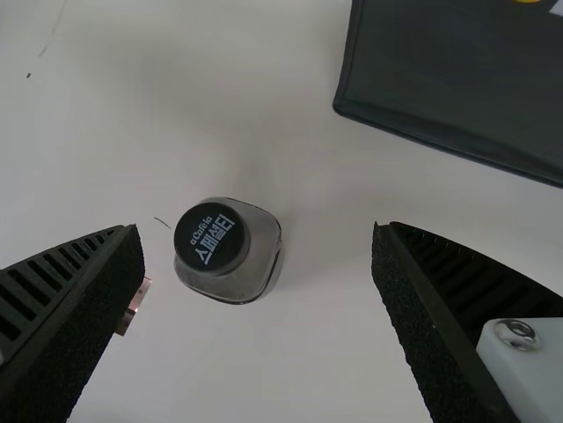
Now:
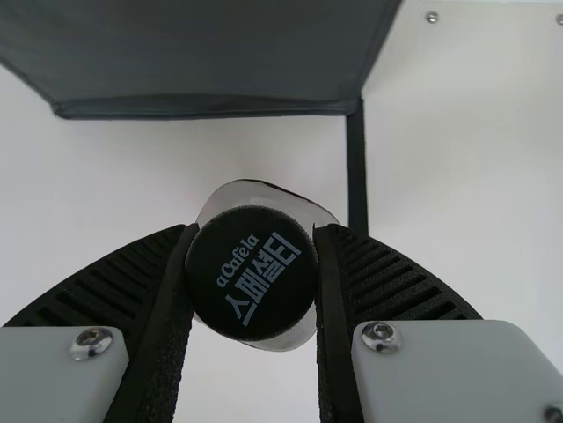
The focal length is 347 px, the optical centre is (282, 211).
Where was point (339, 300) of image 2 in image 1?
on the gripper
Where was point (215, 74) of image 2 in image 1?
[532, 131]
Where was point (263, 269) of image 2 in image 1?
moved
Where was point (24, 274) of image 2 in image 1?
hidden
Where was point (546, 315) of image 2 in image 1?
out of view
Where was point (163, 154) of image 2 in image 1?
[416, 175]
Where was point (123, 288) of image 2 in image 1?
on the gripper
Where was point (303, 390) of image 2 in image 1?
out of view
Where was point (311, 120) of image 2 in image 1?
out of view
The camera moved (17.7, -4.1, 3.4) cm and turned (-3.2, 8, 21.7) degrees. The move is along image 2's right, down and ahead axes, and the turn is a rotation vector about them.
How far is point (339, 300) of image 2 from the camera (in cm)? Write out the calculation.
In image 1: it moves with the camera, so can't triangulate
Estimated depth ≈ 8.0 cm
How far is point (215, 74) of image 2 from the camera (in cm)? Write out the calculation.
In image 1: (532, 131)
Lens distortion: small
With the camera's turn undone = (532, 131) rotated by (3.2, -8, -21.7) degrees = (423, 44)
Shift in x = 423 - 215 = 208 px
Pixels from centre = 423 - 282 = 141 px
Depth = (focal length · move right - pixels from centre · move ahead) / shift = (347 · 17.7 - 141 · 3.4) / 208 = (6141.9 - 479.4) / 208 = 5662.5 / 208 = 27.2 cm
